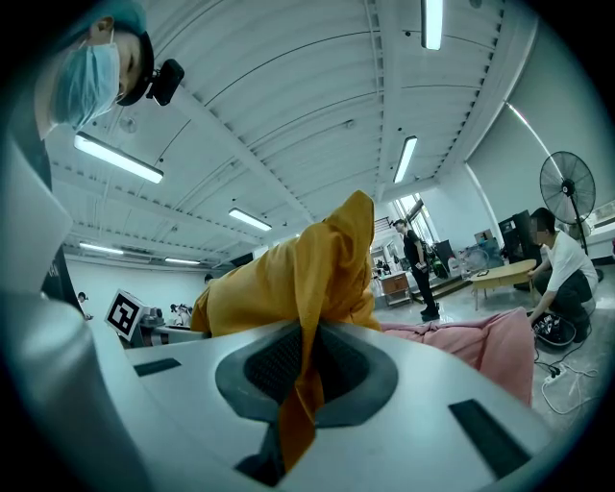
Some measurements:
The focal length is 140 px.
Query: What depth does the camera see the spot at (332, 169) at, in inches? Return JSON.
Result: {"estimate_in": 97.2}
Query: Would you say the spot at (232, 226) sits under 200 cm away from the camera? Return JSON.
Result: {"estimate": false}
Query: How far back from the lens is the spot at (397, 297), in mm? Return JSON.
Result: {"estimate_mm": 3045}
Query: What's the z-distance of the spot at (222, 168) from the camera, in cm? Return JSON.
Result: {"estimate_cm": 179.3}
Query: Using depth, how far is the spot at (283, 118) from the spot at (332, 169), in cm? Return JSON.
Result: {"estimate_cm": 131.3}
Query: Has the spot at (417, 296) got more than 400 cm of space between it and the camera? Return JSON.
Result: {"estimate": false}
